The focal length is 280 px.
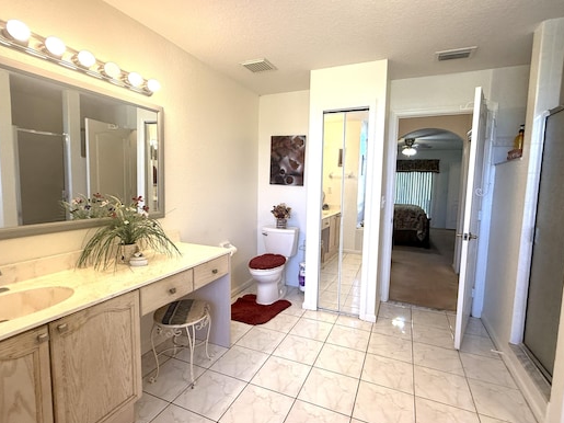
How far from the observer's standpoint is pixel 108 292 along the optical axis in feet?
4.28

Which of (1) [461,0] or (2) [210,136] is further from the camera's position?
(2) [210,136]

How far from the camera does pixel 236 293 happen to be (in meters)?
3.18

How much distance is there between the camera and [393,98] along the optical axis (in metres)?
2.87

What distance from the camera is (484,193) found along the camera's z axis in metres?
2.64

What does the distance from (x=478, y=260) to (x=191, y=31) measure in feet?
10.7

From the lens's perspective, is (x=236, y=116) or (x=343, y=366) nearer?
(x=343, y=366)

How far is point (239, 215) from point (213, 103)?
1197 millimetres

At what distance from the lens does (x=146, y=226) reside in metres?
1.80

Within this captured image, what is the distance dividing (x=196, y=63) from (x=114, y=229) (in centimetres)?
162

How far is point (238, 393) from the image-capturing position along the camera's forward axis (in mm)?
1737

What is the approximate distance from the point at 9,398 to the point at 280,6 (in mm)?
2249

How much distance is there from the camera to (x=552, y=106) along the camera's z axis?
185 cm

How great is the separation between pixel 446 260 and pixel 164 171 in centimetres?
471

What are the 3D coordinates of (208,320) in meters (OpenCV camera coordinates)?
(-0.51, 0.76, 1.96)

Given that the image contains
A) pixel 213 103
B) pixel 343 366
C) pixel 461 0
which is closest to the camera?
pixel 461 0

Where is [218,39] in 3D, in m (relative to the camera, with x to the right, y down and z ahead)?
(-0.48, -1.31, 2.12)

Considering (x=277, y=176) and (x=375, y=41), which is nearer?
(x=375, y=41)

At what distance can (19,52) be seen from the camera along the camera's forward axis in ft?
4.54

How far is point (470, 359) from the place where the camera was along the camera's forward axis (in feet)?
6.87

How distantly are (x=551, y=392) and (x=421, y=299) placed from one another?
170cm

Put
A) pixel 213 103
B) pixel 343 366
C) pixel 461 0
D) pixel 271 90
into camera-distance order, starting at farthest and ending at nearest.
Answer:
pixel 271 90, pixel 213 103, pixel 343 366, pixel 461 0

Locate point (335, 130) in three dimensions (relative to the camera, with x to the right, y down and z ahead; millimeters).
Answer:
(530, -793, 2722)
